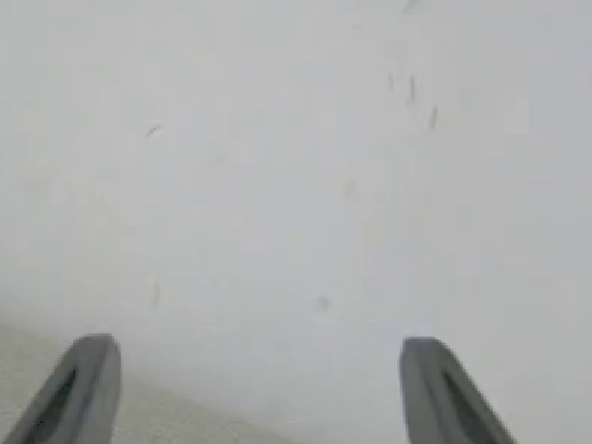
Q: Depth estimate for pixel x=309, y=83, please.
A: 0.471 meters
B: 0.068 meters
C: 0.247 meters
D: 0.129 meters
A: A
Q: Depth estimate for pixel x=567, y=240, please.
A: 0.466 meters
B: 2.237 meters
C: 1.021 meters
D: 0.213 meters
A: A
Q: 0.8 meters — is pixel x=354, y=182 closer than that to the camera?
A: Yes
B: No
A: A
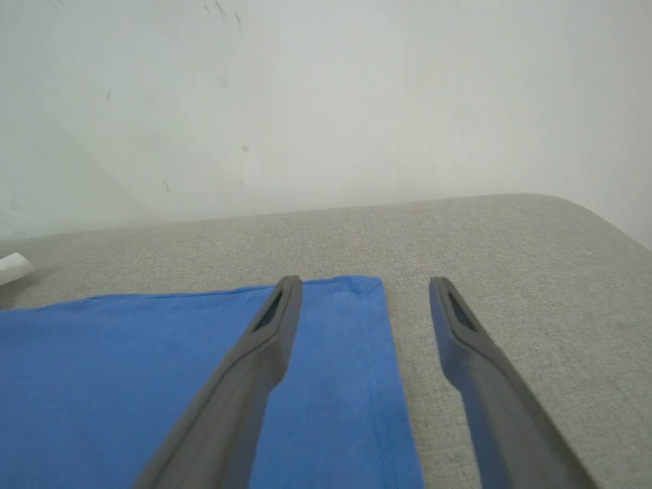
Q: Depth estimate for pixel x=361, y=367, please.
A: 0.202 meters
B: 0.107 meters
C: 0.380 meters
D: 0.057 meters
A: A
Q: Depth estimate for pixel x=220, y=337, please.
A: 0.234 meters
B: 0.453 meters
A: A
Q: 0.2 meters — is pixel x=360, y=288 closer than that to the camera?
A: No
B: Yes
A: A
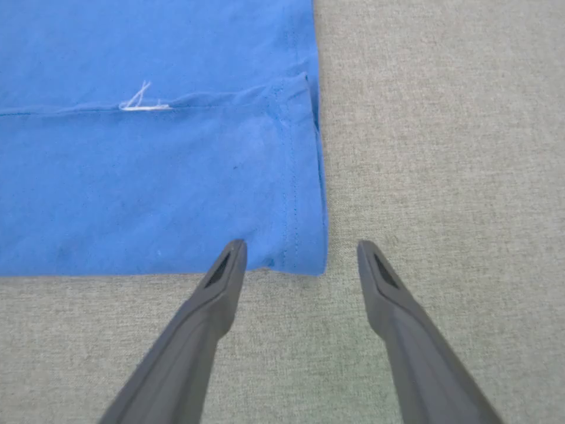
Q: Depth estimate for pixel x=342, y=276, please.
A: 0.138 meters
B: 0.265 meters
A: A
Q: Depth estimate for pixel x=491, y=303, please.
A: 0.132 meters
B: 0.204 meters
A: A
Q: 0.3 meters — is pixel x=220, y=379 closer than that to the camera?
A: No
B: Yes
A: B
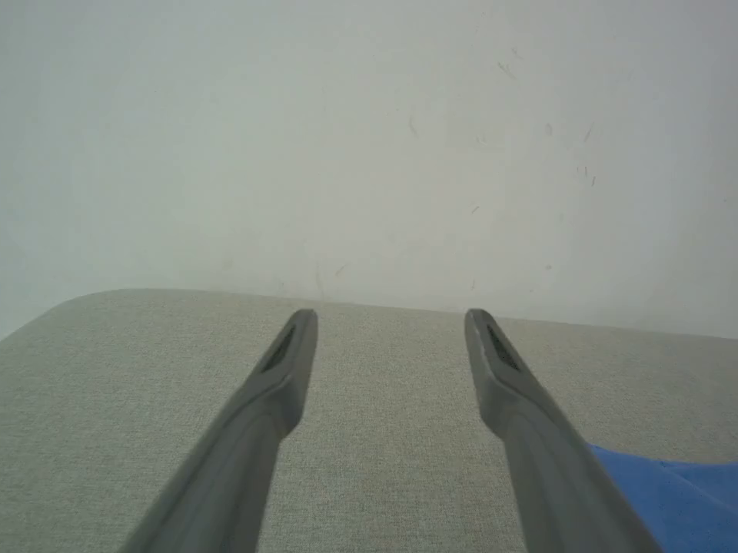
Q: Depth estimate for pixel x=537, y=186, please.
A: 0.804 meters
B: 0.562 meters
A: B
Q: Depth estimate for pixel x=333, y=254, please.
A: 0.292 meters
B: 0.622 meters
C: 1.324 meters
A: B
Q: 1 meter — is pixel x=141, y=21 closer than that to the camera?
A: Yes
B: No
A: A
